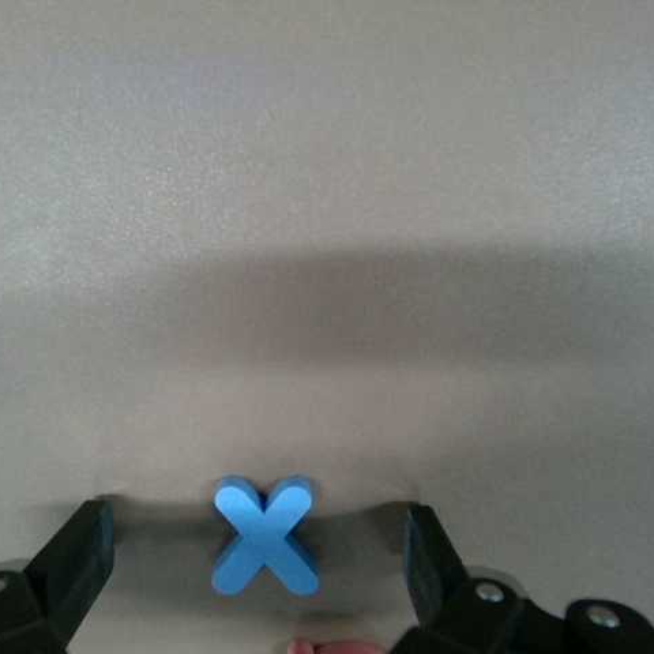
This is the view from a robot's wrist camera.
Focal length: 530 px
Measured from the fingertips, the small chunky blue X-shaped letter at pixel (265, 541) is 2.4 centimeters away.
